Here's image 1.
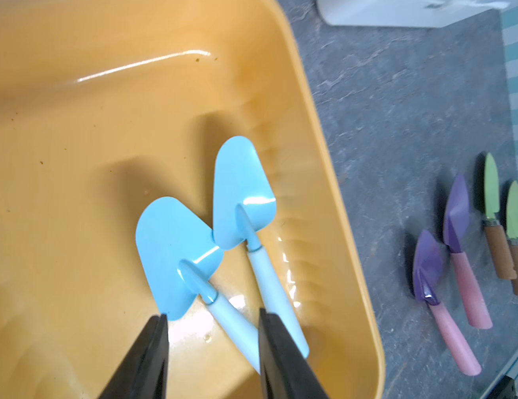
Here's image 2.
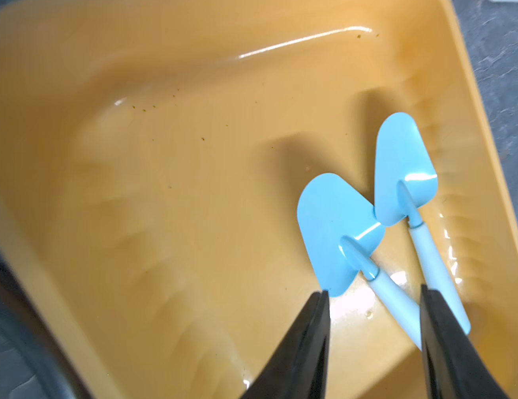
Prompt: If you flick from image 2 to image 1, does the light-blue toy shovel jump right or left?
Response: Left.

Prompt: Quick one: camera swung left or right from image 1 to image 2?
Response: Left.

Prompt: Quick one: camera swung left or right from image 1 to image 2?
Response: Left.

